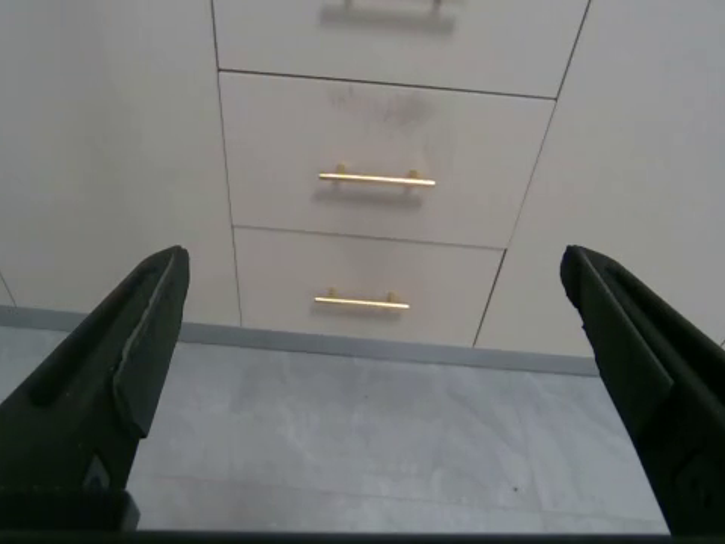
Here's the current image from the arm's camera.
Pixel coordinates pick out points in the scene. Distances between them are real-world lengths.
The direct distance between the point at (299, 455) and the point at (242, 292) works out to 27 cm.
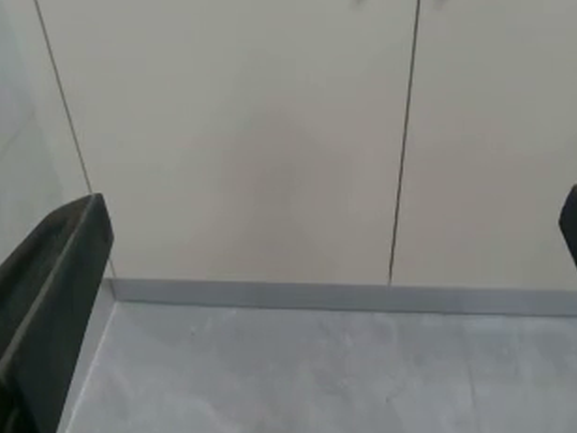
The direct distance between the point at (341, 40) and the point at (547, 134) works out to 26 cm.
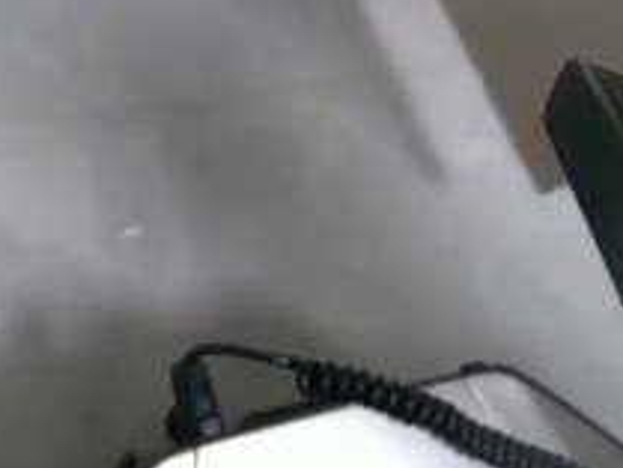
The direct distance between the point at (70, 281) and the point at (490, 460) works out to 36 cm.
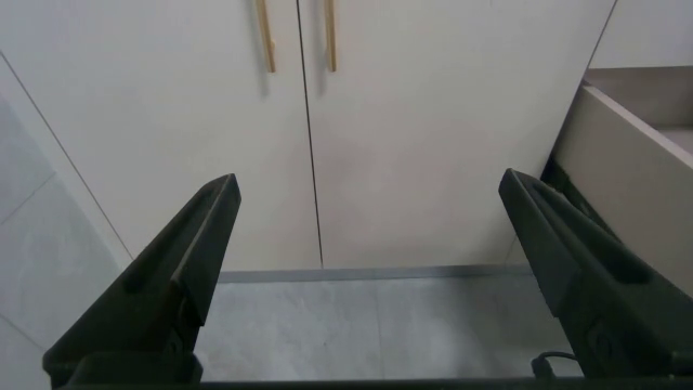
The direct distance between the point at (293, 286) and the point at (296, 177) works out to 37 cm.
